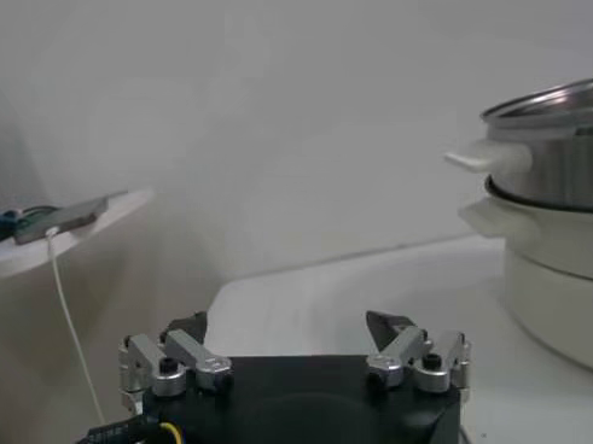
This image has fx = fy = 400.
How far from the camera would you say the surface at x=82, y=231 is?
About 398mm.
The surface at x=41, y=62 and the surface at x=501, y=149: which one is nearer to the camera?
The surface at x=501, y=149.
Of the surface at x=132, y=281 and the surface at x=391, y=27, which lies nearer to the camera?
The surface at x=391, y=27.
